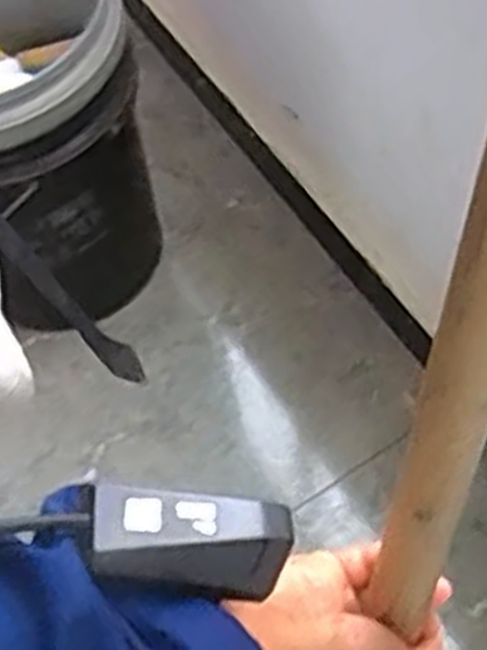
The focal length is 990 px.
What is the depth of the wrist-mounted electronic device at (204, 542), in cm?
33.9
